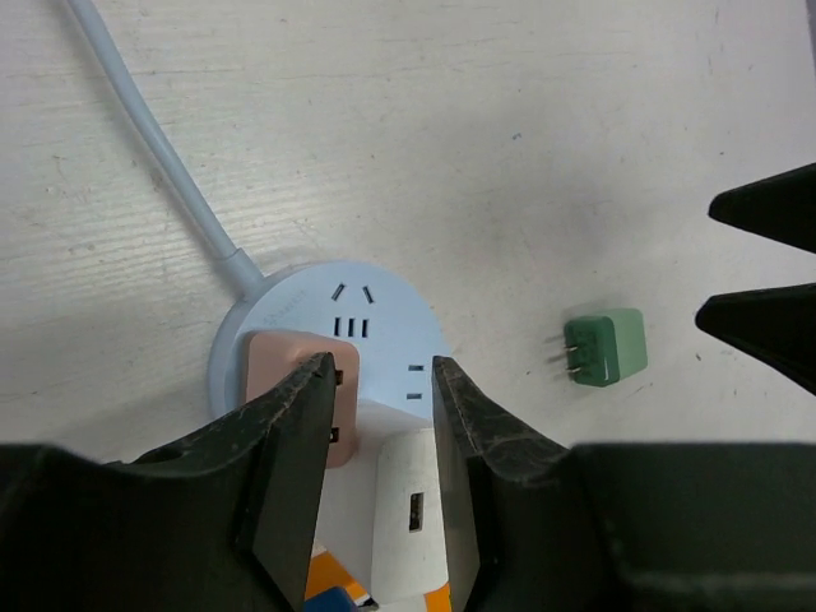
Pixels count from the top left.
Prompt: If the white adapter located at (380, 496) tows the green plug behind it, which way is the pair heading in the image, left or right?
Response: Left.

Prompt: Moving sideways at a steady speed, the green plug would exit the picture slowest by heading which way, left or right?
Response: Left.

